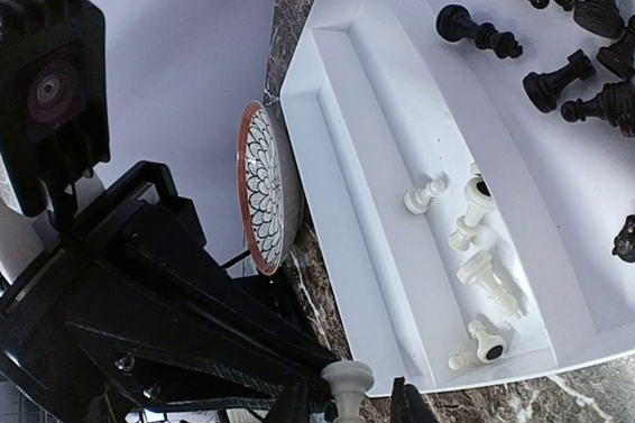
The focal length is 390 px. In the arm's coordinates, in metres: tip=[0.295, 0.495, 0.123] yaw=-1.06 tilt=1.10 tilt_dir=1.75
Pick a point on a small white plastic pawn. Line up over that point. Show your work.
Small white plastic pawn: pixel (417, 199)
Spot straight below the gripper: (350, 401)
Offset right in the image ≈ -0.095 m (as if seen from straight overhead; perspective puts the point's pixel right of the landing spot)
Offset up in the image ≈ 0.037 m
Image right, in the arm's axes = (cos(yaw), sin(yaw)) = (cos(-1.06), sin(-1.06)) = (0.489, -0.872)
Image up, in the arm's axes = (-sin(yaw), cos(yaw)) = (0.872, 0.489)
Move = offset right × image right + offset up × image up = -0.095 × (0.489, -0.872) + 0.037 × (0.872, 0.489) = (-0.014, 0.101) m
Goal = tip + move = (0.295, 0.495) + (-0.014, 0.101) = (0.281, 0.596) m
Length of the move = √((-0.014)² + 0.101²) = 0.102 m
Lined up before the move (within 0.02 m)? 0.102 ≥ 0.02, so no
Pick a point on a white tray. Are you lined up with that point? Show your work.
White tray: pixel (393, 107)
Spot straight below the gripper: (350, 401)
Offset right in the image ≈ -0.135 m (as if seen from straight overhead; perspective puts the point's pixel right of the landing spot)
Offset up in the image ≈ 0.093 m
Image right, in the arm's axes = (cos(yaw), sin(yaw)) = (cos(-1.06), sin(-1.06)) = (0.489, -0.872)
Image up, in the arm's axes = (-sin(yaw), cos(yaw)) = (0.872, 0.489)
Move = offset right × image right + offset up × image up = -0.135 × (0.489, -0.872) + 0.093 × (0.872, 0.489) = (0.015, 0.163) m
Goal = tip + move = (0.295, 0.495) + (0.015, 0.163) = (0.310, 0.658) m
Length of the move = √(0.015² + 0.163²) = 0.164 m
Lined up (within 0.02 m)? 0.164 ≥ 0.02, so no
